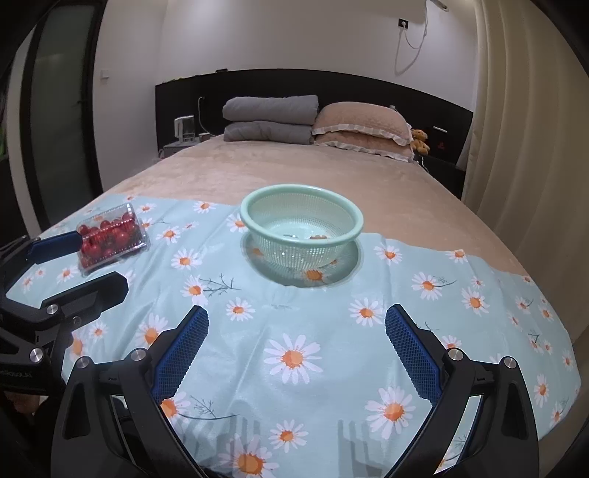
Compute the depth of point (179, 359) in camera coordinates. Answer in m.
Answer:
0.075 m
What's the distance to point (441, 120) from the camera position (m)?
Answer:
1.379 m
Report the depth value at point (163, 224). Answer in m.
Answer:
0.448 m
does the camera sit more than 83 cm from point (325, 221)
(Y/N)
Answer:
N
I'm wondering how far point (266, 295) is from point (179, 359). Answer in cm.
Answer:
24.4 cm
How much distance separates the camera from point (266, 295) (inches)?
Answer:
12.5 in
